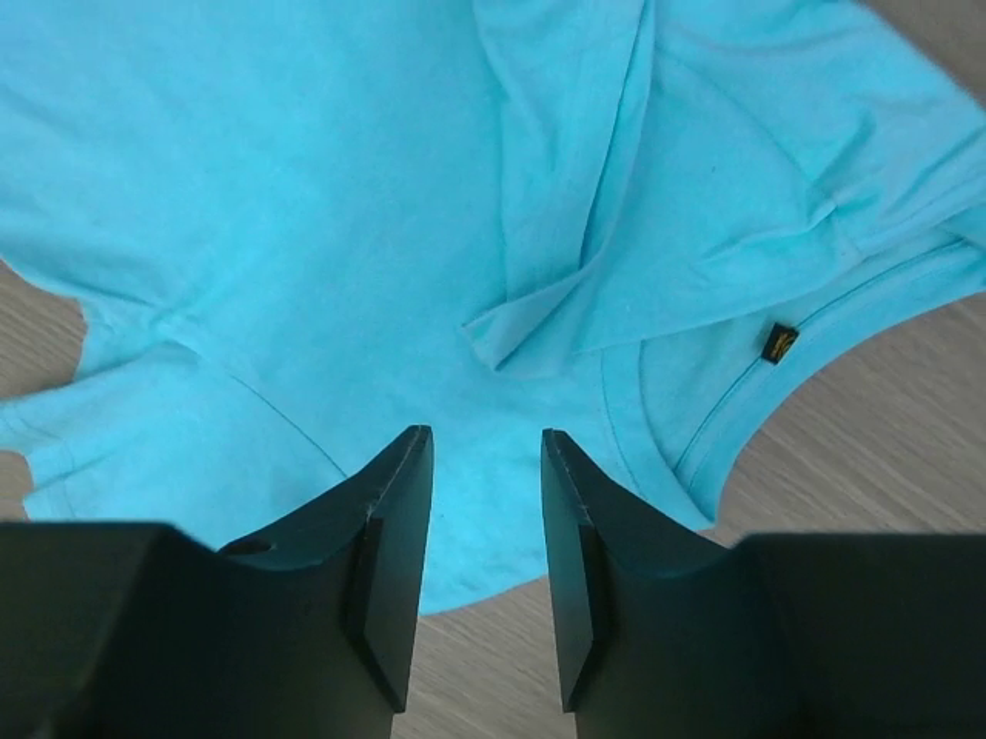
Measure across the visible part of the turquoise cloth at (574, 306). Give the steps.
True size ≈ 37.0 cm
Edges: (82, 306), (939, 306)
Apparent size = 939 - 82 = 857 px
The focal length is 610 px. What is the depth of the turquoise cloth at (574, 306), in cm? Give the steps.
Distance = focal length * true size / apparent size = 610 * 37.0 / 857 = 26.3 cm
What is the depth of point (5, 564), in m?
0.033
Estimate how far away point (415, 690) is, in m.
0.299
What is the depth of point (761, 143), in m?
0.243
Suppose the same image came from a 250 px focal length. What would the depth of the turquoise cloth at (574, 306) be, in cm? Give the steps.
Distance = focal length * true size / apparent size = 250 * 37.0 / 857 = 10.8 cm
